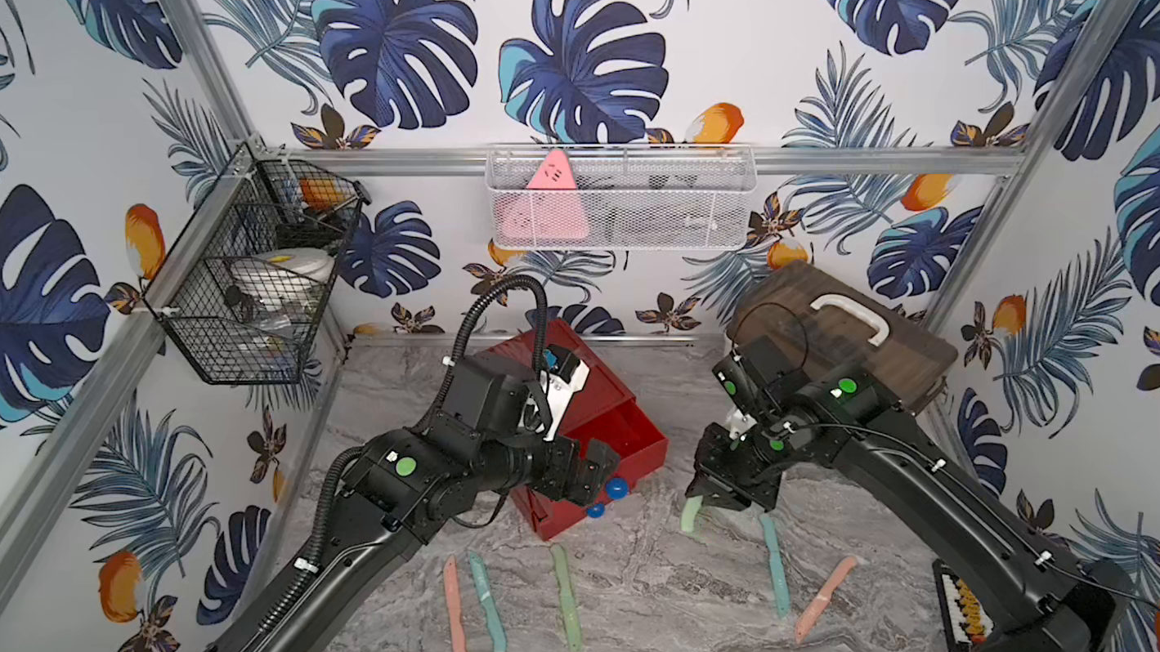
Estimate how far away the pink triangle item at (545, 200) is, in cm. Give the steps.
Edge pixels: (545, 159), (545, 240)
Physical size ≈ 11.6 cm
Apparent size = 240 - 159 = 81 px
Focal length ≈ 610 px
Depth = focal length * physical size / apparent size = 610 * 11.6 / 81 = 87.4 cm
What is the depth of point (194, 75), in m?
0.831
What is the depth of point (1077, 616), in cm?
41.8
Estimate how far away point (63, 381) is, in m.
0.631
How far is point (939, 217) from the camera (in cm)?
106.1
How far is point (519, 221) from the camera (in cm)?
92.0
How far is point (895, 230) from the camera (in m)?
1.080
